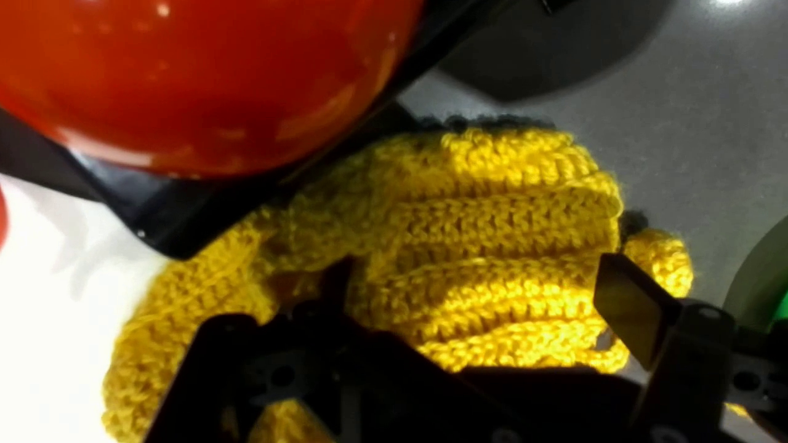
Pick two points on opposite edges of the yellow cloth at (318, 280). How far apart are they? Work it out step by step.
Actual span: about 18.7 cm
Opposite edges: (136, 307), (619, 236)
Apparent span = sqrt((619 - 136)^2 + (307 - 236)^2) = 488 px
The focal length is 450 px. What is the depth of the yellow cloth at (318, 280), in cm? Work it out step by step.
Depth = focal length * actual span / apparent span = 450 * 18.7 / 488 = 17.2 cm
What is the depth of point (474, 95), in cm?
17.4
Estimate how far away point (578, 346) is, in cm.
17.8
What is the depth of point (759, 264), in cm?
20.1
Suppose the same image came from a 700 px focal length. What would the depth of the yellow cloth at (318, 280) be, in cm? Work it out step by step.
Depth = focal length * actual span / apparent span = 700 * 18.7 / 488 = 26.8 cm
